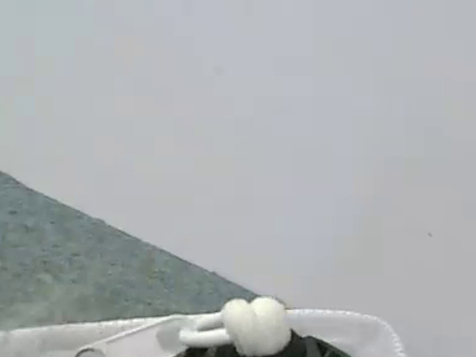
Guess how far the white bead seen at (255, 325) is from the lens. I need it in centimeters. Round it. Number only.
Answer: 13
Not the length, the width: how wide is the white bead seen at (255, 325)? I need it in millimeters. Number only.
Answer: 14
